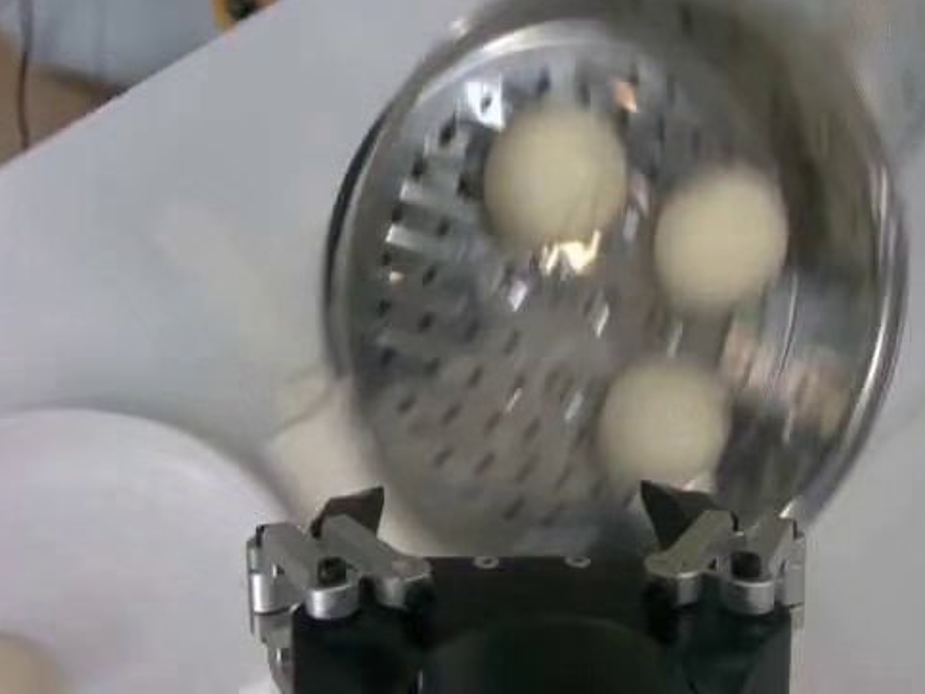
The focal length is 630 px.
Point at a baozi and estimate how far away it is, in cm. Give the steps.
Pixel: (553, 174)
Opposite edges: (554, 98), (554, 243)
Span in pixels = 243 - 98 = 145 px
True span ≈ 7.7 cm
Distance = focal length × true span / span in pixels = 630 × 7.7 / 145 = 33.5 cm
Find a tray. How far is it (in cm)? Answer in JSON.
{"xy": [448, 352], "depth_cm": 33.6}
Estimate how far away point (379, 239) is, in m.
0.313
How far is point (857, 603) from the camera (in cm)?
62.6
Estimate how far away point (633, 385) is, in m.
0.352
